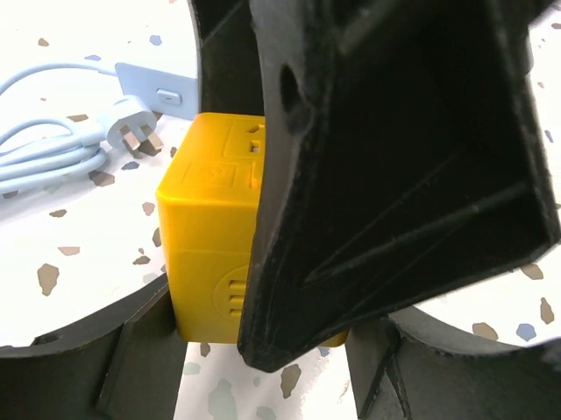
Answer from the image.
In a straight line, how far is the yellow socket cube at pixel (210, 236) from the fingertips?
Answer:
6.5 centimetres
